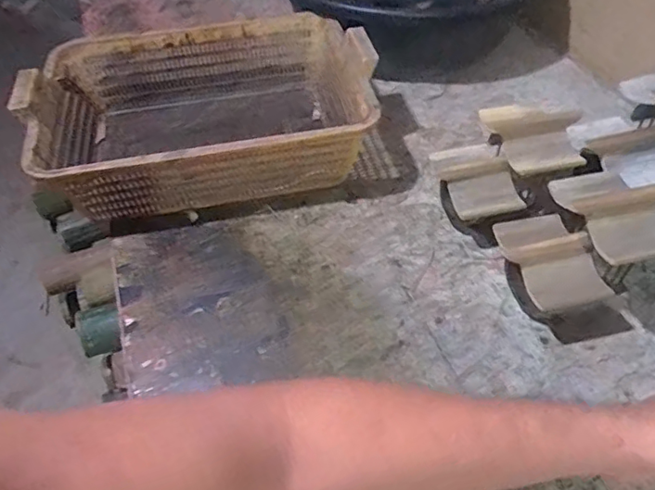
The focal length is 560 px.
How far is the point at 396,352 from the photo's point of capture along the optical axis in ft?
1.874

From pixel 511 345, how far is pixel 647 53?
510 mm

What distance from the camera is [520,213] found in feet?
1.936

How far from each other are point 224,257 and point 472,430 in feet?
1.154

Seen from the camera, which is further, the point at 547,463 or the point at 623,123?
the point at 623,123

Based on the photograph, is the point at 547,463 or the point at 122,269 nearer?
the point at 547,463

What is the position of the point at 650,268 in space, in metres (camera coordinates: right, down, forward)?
(0.344, 0.024, 0.601)

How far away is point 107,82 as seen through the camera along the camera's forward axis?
75.2 centimetres

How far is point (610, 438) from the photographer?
370 millimetres

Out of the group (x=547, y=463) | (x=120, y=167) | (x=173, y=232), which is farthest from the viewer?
(x=173, y=232)

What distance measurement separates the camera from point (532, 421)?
14.22 inches

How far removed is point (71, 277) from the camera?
98.8 cm

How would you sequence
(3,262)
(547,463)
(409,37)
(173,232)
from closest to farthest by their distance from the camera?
1. (547,463)
2. (173,232)
3. (409,37)
4. (3,262)

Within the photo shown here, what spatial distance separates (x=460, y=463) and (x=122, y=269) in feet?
1.355

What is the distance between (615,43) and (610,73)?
45 mm

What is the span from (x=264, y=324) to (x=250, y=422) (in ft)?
0.816

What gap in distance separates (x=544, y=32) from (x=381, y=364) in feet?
2.105

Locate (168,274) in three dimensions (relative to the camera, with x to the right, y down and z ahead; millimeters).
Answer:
(-173, 32, 605)

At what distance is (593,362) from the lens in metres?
0.548

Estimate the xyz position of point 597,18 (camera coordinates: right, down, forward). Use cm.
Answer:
(42.7, -35.8, 87.8)

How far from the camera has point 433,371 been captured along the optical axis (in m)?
0.562

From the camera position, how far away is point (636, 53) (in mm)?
802

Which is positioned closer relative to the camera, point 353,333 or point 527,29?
point 353,333
